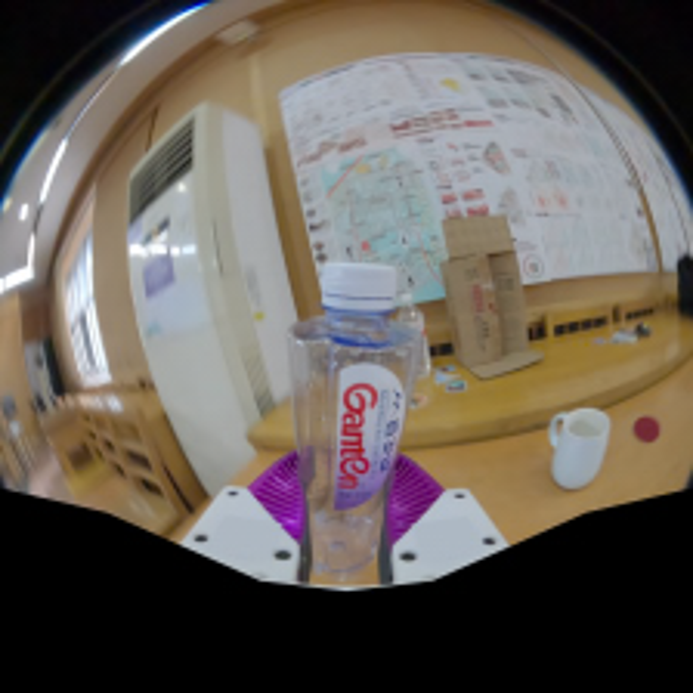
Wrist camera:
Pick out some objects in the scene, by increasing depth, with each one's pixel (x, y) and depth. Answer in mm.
- brown cardboard box: [487, 301]; 636 mm
- white air conditioner: [215, 310]; 665 mm

